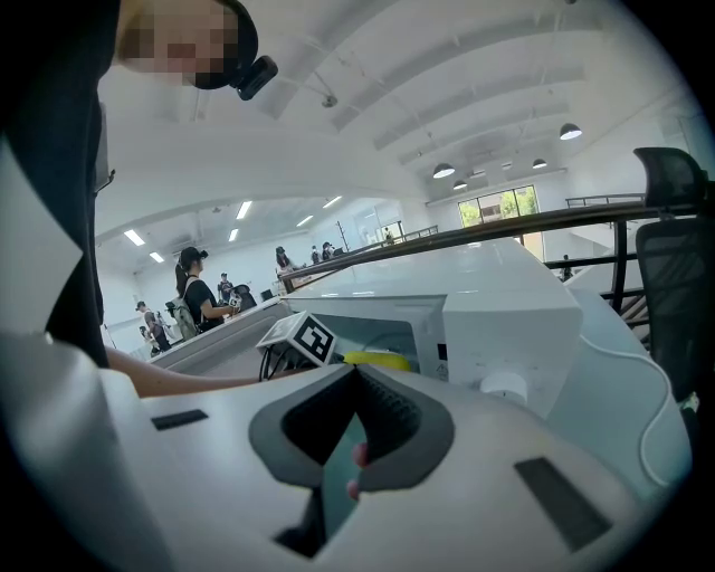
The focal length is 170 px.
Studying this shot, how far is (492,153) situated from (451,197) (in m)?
2.115

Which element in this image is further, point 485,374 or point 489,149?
point 489,149

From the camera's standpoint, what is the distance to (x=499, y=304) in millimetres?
93

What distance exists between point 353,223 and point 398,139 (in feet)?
9.049

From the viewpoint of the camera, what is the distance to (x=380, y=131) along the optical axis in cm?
332.6

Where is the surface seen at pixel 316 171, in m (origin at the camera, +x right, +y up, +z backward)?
(-0.761, 2.045, -2.745)

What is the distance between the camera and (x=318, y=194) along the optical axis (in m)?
2.894

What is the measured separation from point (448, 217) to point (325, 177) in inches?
179.07

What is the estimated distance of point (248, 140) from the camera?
1.843m

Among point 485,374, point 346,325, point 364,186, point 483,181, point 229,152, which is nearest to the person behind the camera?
point 485,374

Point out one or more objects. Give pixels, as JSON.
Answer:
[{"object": "office chair", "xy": [669, 257]}, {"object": "corn", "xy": [375, 360]}]

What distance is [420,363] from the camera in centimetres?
18.3

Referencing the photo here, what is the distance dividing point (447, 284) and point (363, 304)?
100 millimetres

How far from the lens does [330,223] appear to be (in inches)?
210.25

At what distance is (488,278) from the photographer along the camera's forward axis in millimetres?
136

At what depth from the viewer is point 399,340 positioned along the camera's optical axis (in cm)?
43.1

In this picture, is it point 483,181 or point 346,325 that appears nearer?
point 346,325

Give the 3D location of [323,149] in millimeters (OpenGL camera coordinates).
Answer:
(-697, 2684, -2853)
